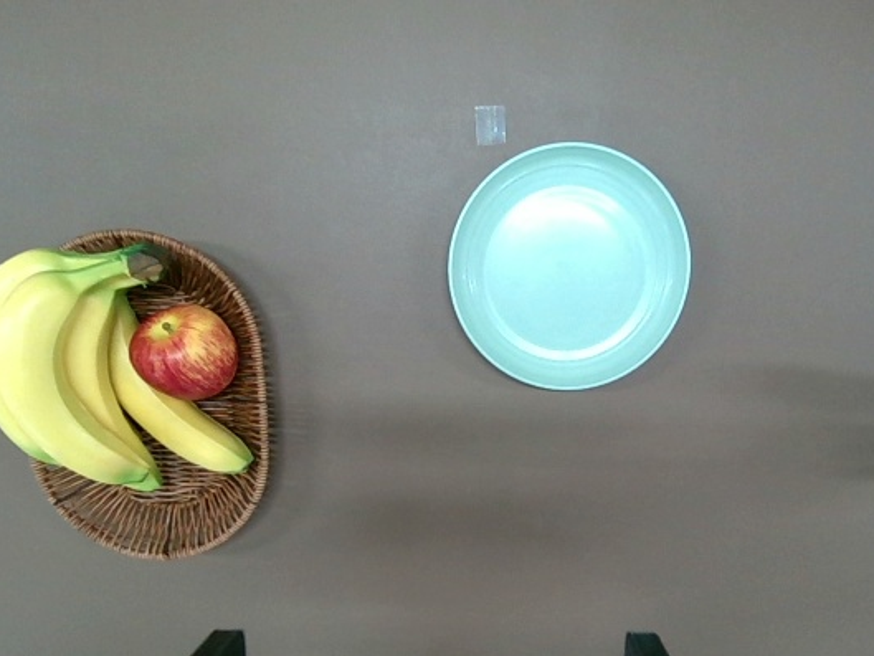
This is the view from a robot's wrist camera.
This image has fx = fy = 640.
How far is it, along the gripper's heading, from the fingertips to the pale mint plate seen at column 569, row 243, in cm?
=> Roughly 38.6 cm
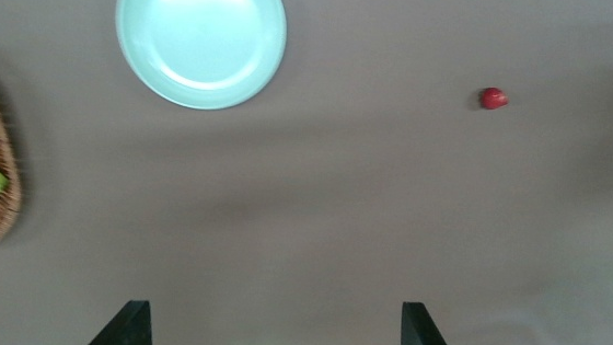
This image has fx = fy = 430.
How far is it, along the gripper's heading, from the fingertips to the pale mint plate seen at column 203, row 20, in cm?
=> Roughly 38.2 cm
